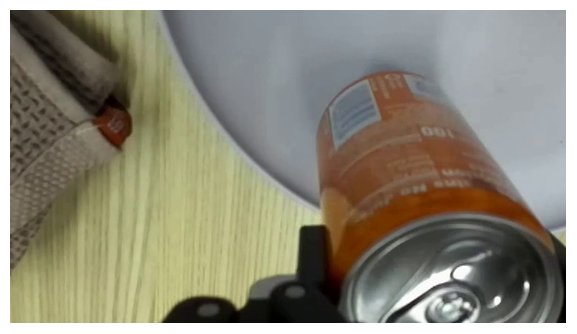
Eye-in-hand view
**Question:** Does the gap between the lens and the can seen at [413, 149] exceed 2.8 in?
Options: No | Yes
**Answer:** Yes

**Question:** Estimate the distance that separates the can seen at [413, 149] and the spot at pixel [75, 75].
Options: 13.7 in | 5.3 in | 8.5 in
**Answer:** 5.3 in

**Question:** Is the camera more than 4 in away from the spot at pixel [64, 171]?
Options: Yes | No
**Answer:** Yes

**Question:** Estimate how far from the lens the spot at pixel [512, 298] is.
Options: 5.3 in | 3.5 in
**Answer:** 5.3 in

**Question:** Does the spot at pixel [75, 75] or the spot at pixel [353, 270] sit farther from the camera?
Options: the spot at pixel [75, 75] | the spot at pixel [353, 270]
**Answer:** the spot at pixel [75, 75]

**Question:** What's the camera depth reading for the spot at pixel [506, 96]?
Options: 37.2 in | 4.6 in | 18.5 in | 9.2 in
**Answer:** 9.2 in

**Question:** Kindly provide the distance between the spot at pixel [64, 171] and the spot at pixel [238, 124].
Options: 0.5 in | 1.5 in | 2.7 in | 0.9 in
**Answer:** 2.7 in

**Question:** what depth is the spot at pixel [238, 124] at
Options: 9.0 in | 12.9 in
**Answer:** 9.0 in

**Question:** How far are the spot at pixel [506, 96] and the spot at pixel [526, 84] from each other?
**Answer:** 0.4 in

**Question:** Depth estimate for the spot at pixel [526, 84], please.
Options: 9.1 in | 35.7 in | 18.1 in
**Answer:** 9.1 in

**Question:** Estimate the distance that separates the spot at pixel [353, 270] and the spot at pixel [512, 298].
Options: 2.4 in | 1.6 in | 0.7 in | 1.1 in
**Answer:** 1.6 in

